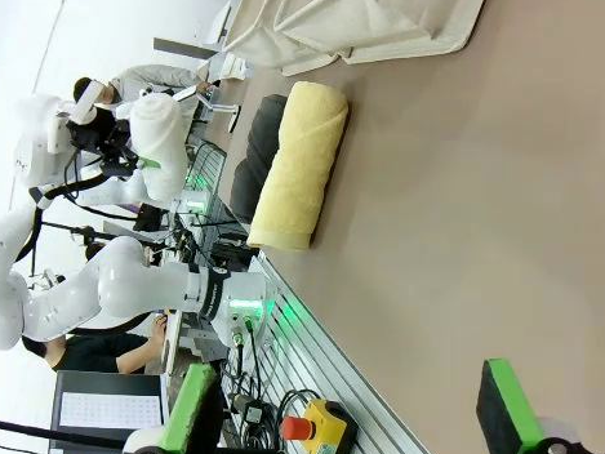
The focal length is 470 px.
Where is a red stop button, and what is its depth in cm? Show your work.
Location: (299, 426)
Opposite edges: (280, 428), (314, 428)
Span in the image = 314 - 280 = 34 px
Real span ~ 5.1 cm
Distance = focal length * real span / span in the image = 470 * 5.1 / 34 = 70.5 cm
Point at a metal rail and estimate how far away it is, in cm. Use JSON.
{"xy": [319, 387], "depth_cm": 81.6}
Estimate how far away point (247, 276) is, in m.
1.112
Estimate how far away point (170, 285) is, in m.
0.988
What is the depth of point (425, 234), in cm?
40.5
